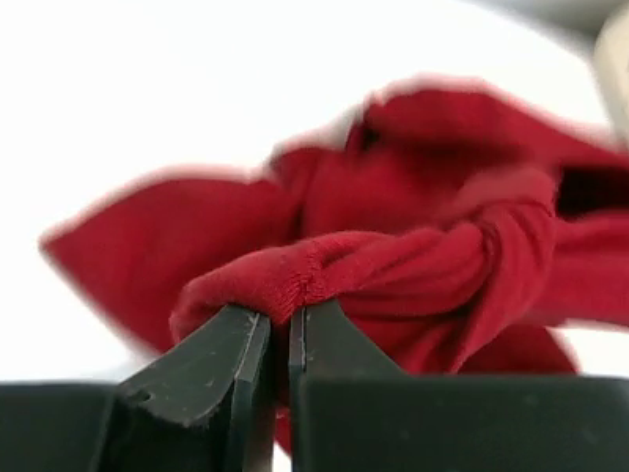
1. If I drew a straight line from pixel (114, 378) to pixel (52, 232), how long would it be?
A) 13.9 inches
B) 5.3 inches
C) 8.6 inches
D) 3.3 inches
D)
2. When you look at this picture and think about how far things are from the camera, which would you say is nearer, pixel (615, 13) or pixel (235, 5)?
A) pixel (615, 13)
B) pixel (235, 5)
B)
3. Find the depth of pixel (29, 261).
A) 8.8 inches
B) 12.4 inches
B)
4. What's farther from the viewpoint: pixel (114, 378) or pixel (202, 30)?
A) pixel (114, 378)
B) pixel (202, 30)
B)
